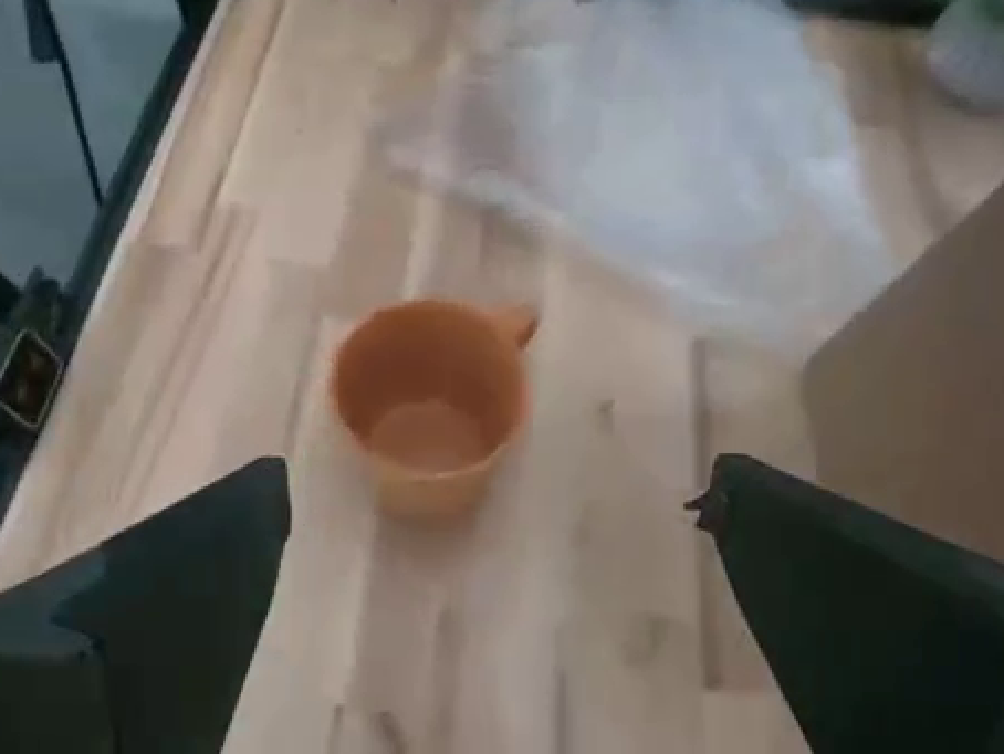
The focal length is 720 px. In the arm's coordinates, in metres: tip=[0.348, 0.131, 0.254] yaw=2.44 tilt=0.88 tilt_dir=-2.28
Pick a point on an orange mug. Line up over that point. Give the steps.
Orange mug: at (430, 390)
Going straight down, the gripper lands at: (445, 672)
Offset right in the image ≈ -0.007 m
Offset up in the image ≈ 0.139 m
Image right, in the arm's axes = (cos(yaw), sin(yaw)) = (cos(2.44), sin(2.44)) = (-0.764, 0.645)
Image up, in the arm's axes = (-sin(yaw), cos(yaw)) = (-0.645, -0.764)
Move = offset right × image right + offset up × image up = -0.007 × (-0.764, 0.645) + 0.139 × (-0.645, -0.764) = (-0.084, -0.111) m
New position = tip + move = (0.348, 0.131) + (-0.084, -0.111) = (0.264, 0.020) m
Distance to move = √((-0.084)² + (-0.111)²) = 0.139 m
Already lined up (within 0.02 m)? 0.139 ≥ 0.02, so no
